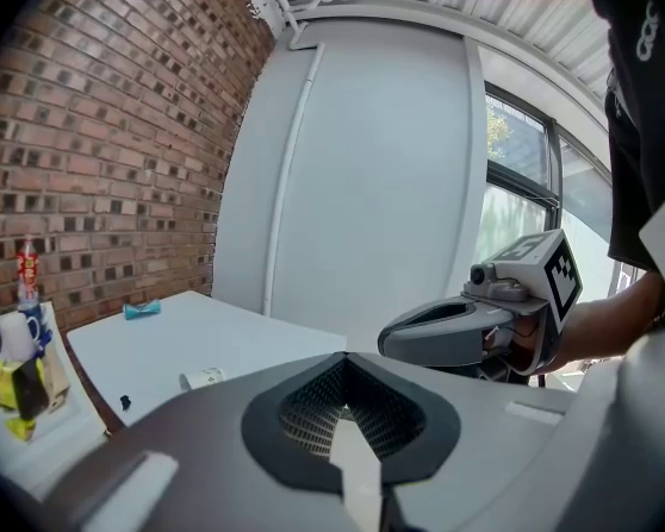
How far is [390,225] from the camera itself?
797mm

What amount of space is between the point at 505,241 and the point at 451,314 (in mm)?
1408

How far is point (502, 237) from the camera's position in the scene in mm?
969

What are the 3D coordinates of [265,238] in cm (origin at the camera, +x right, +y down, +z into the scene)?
(-35.3, -14.3, 91.3)

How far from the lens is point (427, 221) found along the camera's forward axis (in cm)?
76.2

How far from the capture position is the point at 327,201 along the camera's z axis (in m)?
0.841

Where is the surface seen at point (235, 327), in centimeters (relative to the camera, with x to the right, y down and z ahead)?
(-35.0, 22.1, 59.1)

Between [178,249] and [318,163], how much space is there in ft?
2.659

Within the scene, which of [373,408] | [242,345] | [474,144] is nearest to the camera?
[373,408]

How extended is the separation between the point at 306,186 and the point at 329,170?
0.135 metres

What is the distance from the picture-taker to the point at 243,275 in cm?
96.6

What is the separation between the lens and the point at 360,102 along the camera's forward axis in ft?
2.457

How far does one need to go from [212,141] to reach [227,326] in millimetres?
915

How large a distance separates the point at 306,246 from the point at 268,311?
409 millimetres

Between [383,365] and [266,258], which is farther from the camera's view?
[266,258]

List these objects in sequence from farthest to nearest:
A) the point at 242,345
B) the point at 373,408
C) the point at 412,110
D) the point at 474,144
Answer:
the point at 412,110, the point at 474,144, the point at 242,345, the point at 373,408

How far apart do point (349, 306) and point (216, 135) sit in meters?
1.144

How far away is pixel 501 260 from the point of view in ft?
0.442

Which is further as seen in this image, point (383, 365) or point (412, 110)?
point (412, 110)

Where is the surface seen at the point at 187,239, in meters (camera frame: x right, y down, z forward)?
(-0.738, -0.133, 0.787)

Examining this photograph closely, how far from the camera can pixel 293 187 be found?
0.864 metres

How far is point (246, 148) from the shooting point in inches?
35.00
